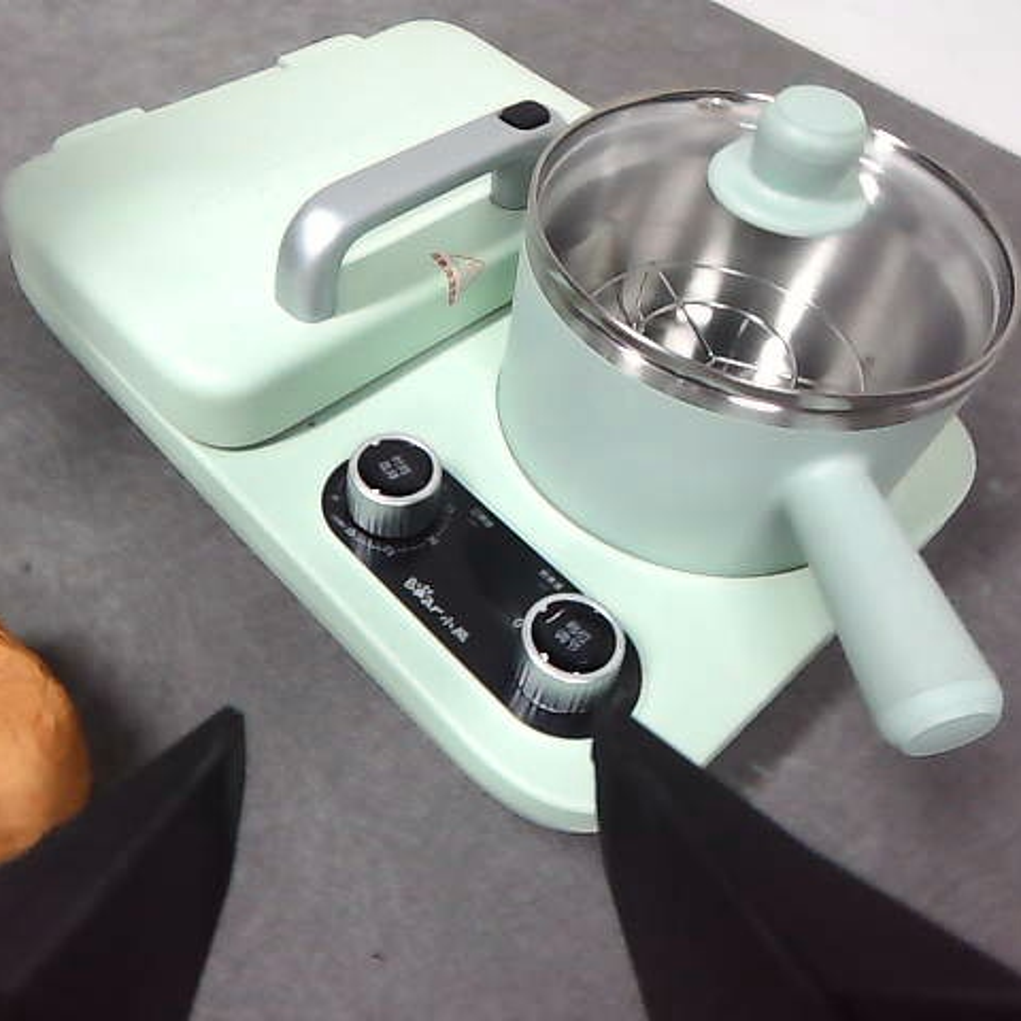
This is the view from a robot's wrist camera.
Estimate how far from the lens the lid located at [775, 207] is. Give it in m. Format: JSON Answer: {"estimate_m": 0.287}
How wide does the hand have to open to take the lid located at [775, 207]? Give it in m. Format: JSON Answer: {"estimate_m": 0.097}
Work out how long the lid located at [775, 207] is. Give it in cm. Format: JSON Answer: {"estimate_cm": 15.6}
